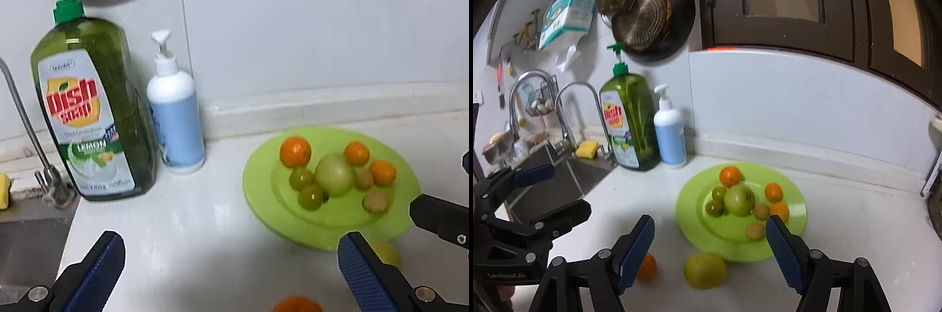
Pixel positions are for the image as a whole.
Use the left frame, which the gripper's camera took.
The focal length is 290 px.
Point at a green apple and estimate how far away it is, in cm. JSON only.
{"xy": [334, 167], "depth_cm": 30.7}
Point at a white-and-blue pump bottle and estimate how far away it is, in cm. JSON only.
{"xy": [176, 117], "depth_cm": 33.4}
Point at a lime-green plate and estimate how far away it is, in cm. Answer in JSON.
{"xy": [258, 184], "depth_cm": 33.8}
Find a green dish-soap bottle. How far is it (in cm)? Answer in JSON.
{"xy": [93, 117], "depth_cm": 27.9}
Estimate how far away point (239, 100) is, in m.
0.44
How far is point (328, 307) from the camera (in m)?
0.22
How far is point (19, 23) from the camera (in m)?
0.30
